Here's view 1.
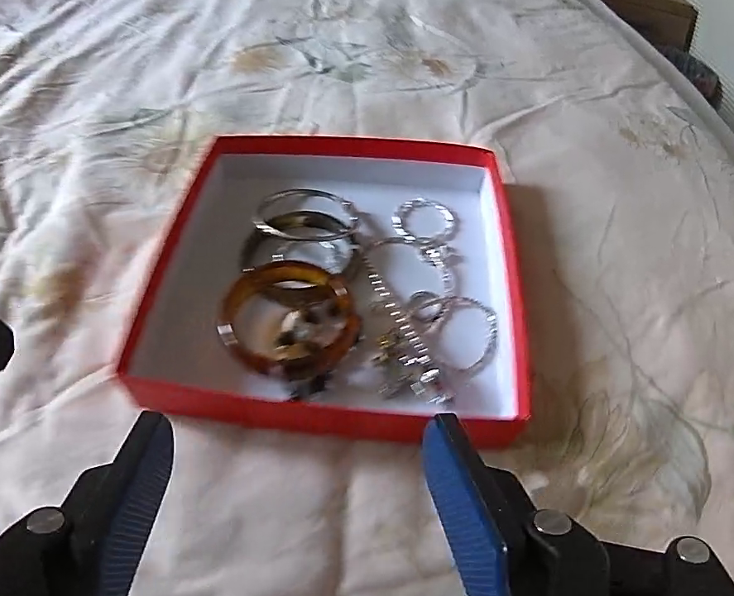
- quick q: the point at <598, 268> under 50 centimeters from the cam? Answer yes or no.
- yes
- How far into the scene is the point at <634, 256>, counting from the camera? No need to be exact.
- From the look of it, the point at <634, 256> is 31 centimeters from the camera.
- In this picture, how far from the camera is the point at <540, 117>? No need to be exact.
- The depth of the point at <540, 117> is 43 centimeters.
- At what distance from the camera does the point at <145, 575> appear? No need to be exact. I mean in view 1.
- Looking through the camera, the point at <145, 575> is about 20 centimeters away.
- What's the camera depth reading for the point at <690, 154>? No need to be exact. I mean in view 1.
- The distance between the lens and the point at <690, 154> is 39 centimeters.
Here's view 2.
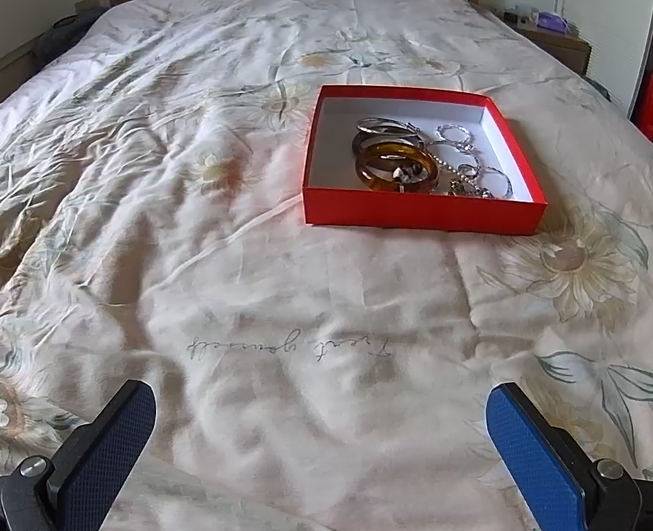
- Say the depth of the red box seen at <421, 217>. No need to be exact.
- The depth of the red box seen at <421, 217> is 31 centimeters.
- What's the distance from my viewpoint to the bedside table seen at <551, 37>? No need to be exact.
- The bedside table seen at <551, 37> is at a depth of 132 centimeters.
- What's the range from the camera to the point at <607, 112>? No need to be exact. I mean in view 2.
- In camera coordinates, the point at <607, 112> has a depth of 45 centimeters.
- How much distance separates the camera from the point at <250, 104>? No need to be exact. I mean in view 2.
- In camera coordinates, the point at <250, 104> has a depth of 48 centimeters.
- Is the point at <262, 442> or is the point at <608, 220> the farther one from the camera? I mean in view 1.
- Of the two, the point at <262, 442> and the point at <608, 220>, the farther is the point at <608, 220>.
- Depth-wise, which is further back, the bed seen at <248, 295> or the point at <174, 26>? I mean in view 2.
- Checking the bed seen at <248, 295> against the point at <174, 26>, the farther from the camera turns out to be the point at <174, 26>.
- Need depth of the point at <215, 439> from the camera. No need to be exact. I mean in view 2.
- Looking through the camera, the point at <215, 439> is about 21 centimeters away.
